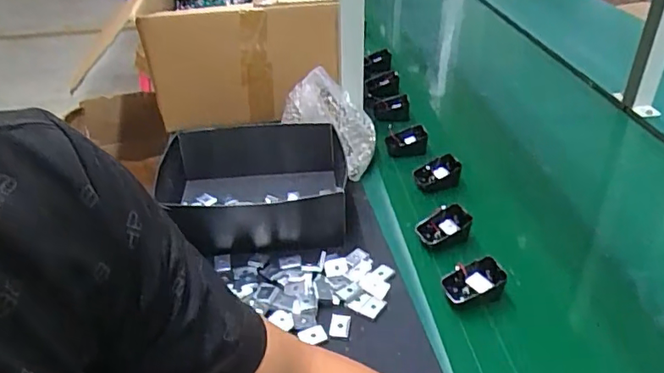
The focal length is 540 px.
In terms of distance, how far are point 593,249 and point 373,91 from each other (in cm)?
64.6

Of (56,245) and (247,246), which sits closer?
(56,245)

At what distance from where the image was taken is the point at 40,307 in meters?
0.245

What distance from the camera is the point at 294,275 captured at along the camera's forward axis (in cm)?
64.7

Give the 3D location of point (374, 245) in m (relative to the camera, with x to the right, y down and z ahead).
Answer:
(0.056, 0.077, 0.711)

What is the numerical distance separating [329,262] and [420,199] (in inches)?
9.45

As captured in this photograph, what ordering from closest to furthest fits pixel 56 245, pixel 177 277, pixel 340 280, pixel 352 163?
pixel 56 245
pixel 177 277
pixel 340 280
pixel 352 163

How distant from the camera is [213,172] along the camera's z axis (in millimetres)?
836

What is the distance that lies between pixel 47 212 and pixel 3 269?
3.1 cm

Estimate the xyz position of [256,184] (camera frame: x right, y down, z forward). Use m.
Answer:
(-0.119, -0.003, 0.852)

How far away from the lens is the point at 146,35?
0.960m

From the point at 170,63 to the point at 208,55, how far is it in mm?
85

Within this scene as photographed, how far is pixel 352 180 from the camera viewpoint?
818 millimetres

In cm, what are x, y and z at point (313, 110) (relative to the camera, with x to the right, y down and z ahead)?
(-2.9, -12.0, 85.8)

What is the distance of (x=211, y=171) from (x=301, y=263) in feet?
0.840

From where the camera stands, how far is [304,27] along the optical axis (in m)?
0.927

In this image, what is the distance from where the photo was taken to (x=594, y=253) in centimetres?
126.2

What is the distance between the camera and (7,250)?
232 mm

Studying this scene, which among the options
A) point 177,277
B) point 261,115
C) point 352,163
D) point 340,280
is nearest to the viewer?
point 177,277

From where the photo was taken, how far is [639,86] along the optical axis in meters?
0.999

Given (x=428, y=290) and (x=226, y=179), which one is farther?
(x=226, y=179)

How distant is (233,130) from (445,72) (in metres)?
2.012

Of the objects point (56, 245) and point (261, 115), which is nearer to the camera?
point (56, 245)
